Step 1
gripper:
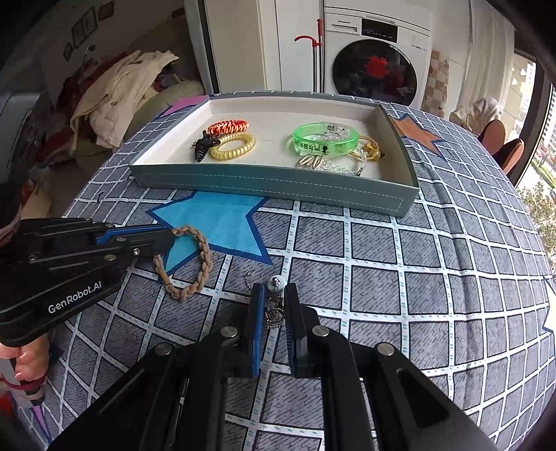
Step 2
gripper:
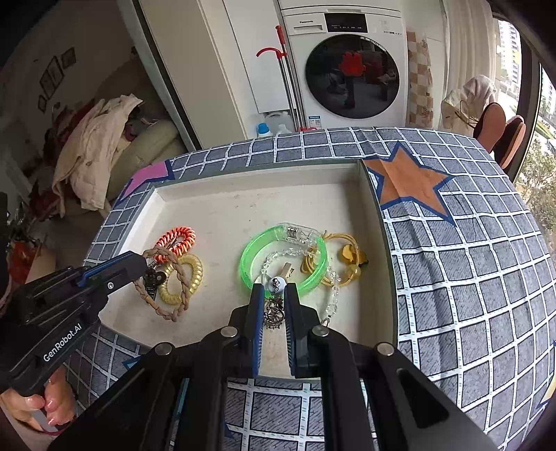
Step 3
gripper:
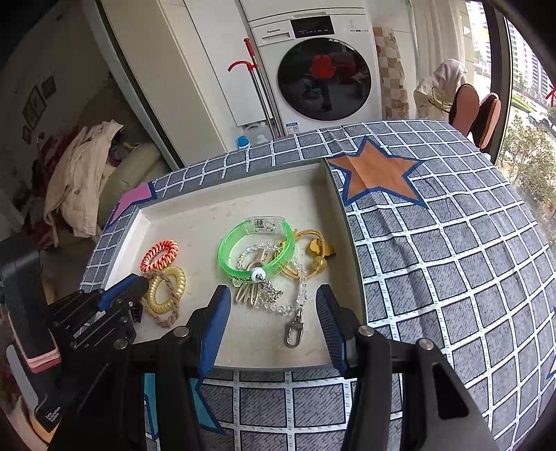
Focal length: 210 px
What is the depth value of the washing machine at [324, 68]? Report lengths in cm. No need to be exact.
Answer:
About 80 cm
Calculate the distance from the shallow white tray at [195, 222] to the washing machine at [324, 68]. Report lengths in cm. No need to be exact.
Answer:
About 104 cm
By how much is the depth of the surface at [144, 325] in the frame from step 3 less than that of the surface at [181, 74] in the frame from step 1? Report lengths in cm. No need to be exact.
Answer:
69 cm
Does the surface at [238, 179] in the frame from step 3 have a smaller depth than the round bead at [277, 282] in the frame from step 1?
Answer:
No
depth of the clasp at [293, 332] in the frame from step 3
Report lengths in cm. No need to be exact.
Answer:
About 16 cm
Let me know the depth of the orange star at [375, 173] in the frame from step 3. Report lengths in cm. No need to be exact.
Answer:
About 24 cm
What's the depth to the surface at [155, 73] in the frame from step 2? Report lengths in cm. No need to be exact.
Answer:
About 66 cm
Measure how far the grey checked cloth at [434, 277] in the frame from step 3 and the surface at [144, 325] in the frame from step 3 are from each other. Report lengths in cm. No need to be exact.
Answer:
About 30 cm
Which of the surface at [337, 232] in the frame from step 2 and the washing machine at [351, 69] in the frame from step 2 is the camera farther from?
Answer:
The washing machine at [351, 69] in the frame from step 2
